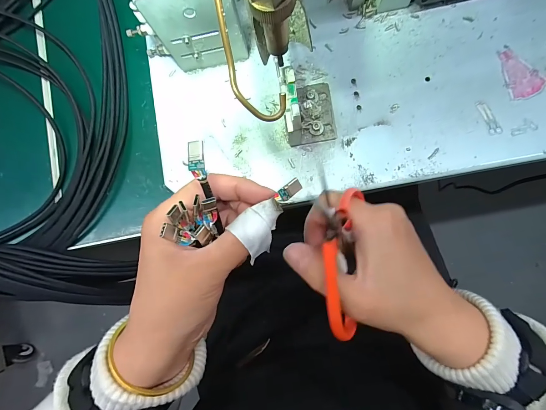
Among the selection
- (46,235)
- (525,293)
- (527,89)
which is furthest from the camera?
(525,293)

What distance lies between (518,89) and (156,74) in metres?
0.305

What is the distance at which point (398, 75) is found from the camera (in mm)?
245

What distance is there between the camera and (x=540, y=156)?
22.9 cm

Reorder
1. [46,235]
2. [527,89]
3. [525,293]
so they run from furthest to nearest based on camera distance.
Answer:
[525,293], [46,235], [527,89]

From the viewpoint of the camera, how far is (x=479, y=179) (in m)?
0.556

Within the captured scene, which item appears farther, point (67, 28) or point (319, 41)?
point (67, 28)

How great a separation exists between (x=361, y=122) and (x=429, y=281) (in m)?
0.134

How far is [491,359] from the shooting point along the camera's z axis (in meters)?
0.180

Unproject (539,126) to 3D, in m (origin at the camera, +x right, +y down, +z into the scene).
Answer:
(0.210, -0.062, 0.230)

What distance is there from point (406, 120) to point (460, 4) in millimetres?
109

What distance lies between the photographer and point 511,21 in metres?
0.240

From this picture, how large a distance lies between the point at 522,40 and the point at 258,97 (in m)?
0.221

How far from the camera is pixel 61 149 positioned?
0.280 metres

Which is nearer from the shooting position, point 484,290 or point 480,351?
point 480,351

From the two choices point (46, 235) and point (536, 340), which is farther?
point (46, 235)

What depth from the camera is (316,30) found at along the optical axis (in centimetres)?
25.4

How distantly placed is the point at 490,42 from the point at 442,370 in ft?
0.846

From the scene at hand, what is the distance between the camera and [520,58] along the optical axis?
23.7 centimetres

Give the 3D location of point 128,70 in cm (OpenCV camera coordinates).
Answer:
(-14.0, -13.1, 28.4)

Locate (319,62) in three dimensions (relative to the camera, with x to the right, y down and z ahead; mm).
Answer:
(40, -123, 251)

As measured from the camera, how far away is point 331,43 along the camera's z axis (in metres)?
0.253

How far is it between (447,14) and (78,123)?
341 mm
